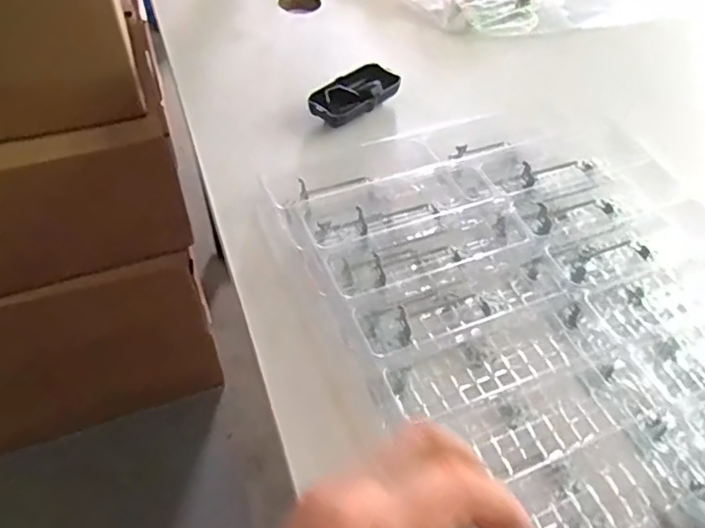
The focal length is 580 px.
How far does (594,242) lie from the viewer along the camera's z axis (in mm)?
494

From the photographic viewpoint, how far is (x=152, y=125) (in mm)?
769

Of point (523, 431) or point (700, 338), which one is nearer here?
point (523, 431)

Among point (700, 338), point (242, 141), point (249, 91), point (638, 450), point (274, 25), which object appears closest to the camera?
point (638, 450)

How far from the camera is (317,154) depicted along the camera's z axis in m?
0.610

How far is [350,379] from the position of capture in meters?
0.422

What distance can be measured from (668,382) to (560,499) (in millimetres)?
129

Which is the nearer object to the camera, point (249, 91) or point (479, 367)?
point (479, 367)

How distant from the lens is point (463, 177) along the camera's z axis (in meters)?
0.569

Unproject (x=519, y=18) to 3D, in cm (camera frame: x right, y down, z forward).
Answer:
(22.9, -33.6, 78.7)

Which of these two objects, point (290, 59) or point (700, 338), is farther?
point (290, 59)

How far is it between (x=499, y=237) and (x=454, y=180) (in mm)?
98

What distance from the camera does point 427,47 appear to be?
0.761 meters

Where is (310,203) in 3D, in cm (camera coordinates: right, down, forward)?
(-3.8, -5.6, 54.1)

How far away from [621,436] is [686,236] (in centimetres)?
20.1

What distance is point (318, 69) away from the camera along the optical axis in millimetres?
722

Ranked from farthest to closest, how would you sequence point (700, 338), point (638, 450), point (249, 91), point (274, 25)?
point (274, 25) → point (249, 91) → point (700, 338) → point (638, 450)

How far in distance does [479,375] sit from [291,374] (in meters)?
0.136

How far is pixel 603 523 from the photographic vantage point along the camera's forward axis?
349 mm

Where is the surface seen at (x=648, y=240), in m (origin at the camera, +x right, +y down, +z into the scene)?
(0.257, -0.020, 0.494)

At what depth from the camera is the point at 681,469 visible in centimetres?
37.5

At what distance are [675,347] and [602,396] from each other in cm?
7.9

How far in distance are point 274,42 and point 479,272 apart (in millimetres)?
444
